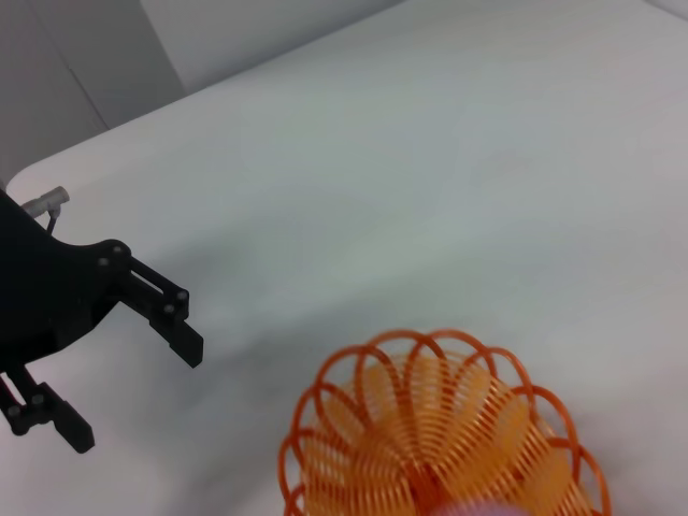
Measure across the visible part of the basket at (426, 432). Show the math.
Real span ~ 12.7 cm
Edges: (291, 423), (572, 423)
Span in the image = 572 - 291 = 281 px
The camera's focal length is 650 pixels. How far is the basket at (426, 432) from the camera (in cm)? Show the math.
Distance = focal length * real span / span in the image = 650 * 12.7 / 281 = 29.4 cm
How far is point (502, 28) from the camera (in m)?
0.59
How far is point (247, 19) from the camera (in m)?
0.66
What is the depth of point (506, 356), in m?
0.32
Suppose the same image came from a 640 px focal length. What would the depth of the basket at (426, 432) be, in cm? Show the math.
Distance = focal length * real span / span in the image = 640 * 12.7 / 281 = 28.9 cm
